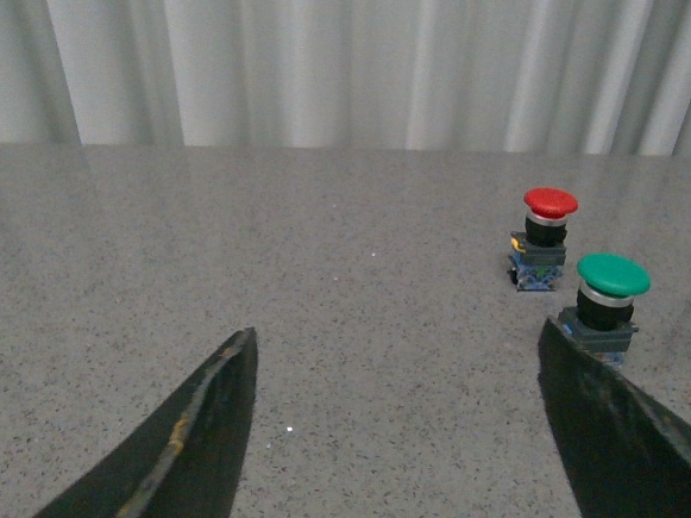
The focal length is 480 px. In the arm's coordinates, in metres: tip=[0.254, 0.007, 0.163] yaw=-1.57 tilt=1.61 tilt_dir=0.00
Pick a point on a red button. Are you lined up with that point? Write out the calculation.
Red button: pixel (547, 236)
Spot straight below the gripper: below the image
Error right in the image ≈ 0.147 m
Error up in the image ≈ 0.235 m
Image right, in the arm's axes = (cos(yaw), sin(yaw)) = (cos(-1.57), sin(-1.57)) = (0.001, -1.000)
Image up, in the arm's axes = (-sin(yaw), cos(yaw)) = (1.000, 0.001)
Move = error right · image right + error up · image up = 0.147 · (0.001, -1.000) + 0.235 · (1.000, 0.001) = (0.235, -0.147) m
Target = tip + move = (0.254, 0.007) + (0.235, -0.147) = (0.489, -0.140) m
Distance to move = √(0.235² + (-0.147)²) = 0.277 m
Lined up (within 0.02 m)? 0.277 ≥ 0.02, so no
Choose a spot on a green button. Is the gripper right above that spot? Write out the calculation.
Green button: pixel (611, 289)
Spot straight below the gripper: below the image
Error right in the image ≈ 0.140 m
Error up in the image ≈ 0.136 m
Image right, in the arm's axes = (cos(yaw), sin(yaw)) = (cos(-1.57), sin(-1.57)) = (0.001, -1.000)
Image up, in the arm's axes = (-sin(yaw), cos(yaw)) = (1.000, 0.001)
Move = error right · image right + error up · image up = 0.140 · (0.001, -1.000) + 0.136 · (1.000, 0.001) = (0.136, -0.140) m
Target = tip + move = (0.254, 0.007) + (0.136, -0.140) = (0.390, -0.133) m
Distance to move = √(0.136² + (-0.140)²) = 0.195 m
Lined up (within 0.02 m)? 0.195 ≥ 0.02, so no
